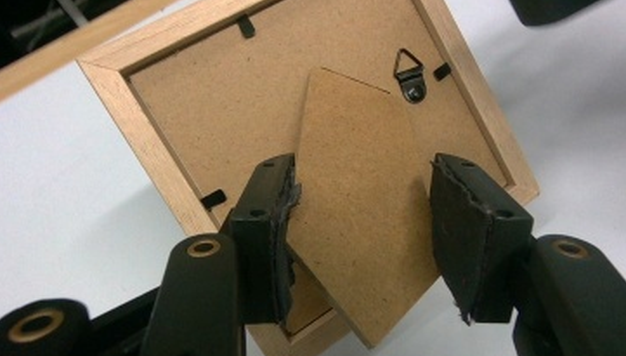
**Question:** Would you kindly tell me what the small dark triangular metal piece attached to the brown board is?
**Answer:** It appears to be a hanging ring for putting the frame on a wall.

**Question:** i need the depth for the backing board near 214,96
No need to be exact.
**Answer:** 111 mm

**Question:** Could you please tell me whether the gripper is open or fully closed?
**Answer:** The gripper is open, with its two jaws apart from each other.

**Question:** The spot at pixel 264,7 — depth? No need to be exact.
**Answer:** 117 mm

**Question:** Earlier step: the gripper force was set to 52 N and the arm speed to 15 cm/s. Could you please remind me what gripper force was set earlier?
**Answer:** The gripper force was set to 52 N.

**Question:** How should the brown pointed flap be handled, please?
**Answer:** Gently, without bending or forcing it.

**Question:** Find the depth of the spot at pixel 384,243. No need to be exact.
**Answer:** 88 mm

